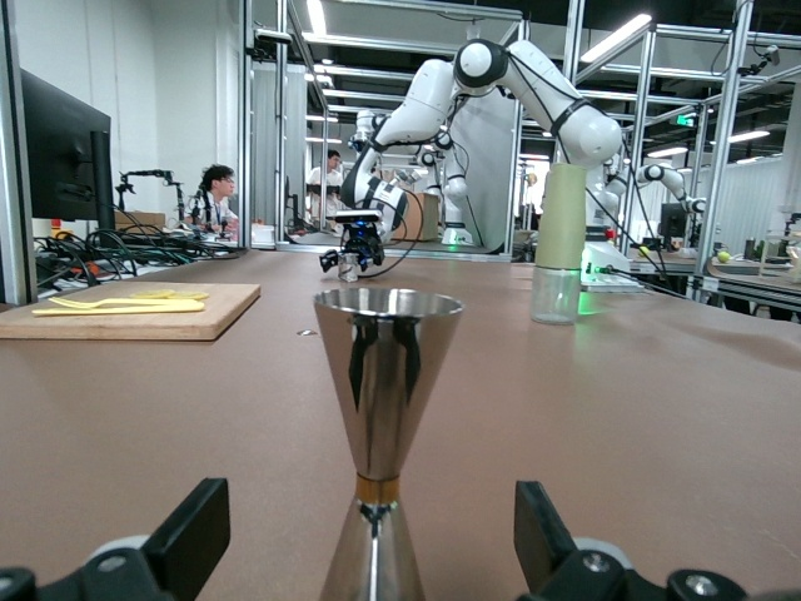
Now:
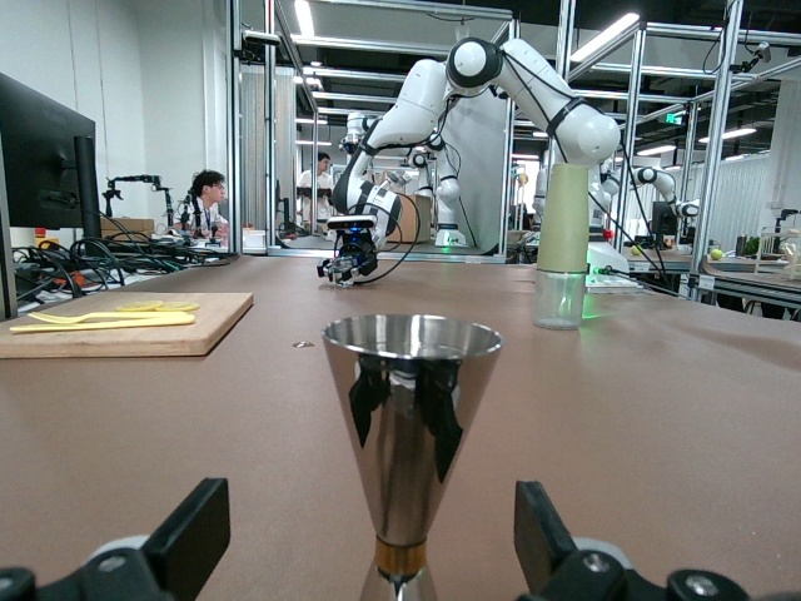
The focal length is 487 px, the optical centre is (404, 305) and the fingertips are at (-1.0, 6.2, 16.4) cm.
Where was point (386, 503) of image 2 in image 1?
[368, 442]
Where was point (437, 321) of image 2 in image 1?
[411, 294]
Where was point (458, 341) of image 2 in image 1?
[428, 307]
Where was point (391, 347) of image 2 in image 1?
[374, 314]
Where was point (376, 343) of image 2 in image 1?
[358, 307]
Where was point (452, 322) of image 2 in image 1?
[424, 295]
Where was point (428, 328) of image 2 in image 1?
[404, 299]
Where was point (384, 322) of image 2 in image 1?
[367, 294]
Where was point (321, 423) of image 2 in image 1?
[319, 401]
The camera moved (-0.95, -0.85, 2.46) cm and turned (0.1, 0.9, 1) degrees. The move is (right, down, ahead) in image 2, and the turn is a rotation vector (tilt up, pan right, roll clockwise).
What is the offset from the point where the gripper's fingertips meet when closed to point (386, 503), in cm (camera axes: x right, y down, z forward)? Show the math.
Match in image 1: (368, 442)
Lens distortion: small
With the camera's turn undone = (368, 442) rotated by (-0.1, -0.9, -1) degrees = (363, 444)
Shift in y = 444 − 503 = -59 px
Pixels from centre = 444 − 305 = 139 px
Depth = (focal length × move down − pixels from centre × move ahead) ÷ shift = (487 × (-0.85) − 139 × 2.46) ÷ (-59) = (-413.95 − 341.94) ÷ (-59) = -755.89 ÷ (-59) = 12.8 cm
Right of the camera = (x − centre x) × depth ÷ focal length = (386 − 404) × 12.8 ÷ 487 = -0.5 cm
Down from the camera = (y − centre y) × depth ÷ focal length = (503 − 305) × 12.8 ÷ 487 = 5.2 cm
From the fingertips = (right, down, depth) − fingertips = (-0.5, 5.2, 12.8) − (-1.0, 6.2, 16.4) = (0.5, -1.0, -3.6) cm
Between the fingers? maybe
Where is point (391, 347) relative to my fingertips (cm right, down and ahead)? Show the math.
Match in image 1: (374, 314)
Lens distortion: small
With the camera's turn undone = (374, 314) rotated by (-0.1, -0.9, -1) degrees = (366, 315)
Shift in y = 315 − 347 = -32 px
Pixels from centre = 315 − 305 = 10 px
Depth = (focal length × move down − pixels from centre × move ahead) ÷ shift = (487 × (-0.85) − 10 × 2.46) ÷ (-32) = (-413.95 − 24.6) ÷ (-32) = -438.55 ÷ (-32) = 13.7 cm
Right of the camera = (x − centre x) × depth ÷ focal length = (391 − 404) × 13.7 ÷ 487 = -0.4 cm
Down from the camera = (y − centre y) × depth ÷ focal length = (347 − 305) × 13.7 ÷ 487 = 1.2 cm
From the fingertips = (right, down, depth) − fingertips = (-0.4, 1.2, 13.7) − (-1.0, 6.2, 16.4) = (0.6, -5.0, -2.7) cm
Between the fingers? no
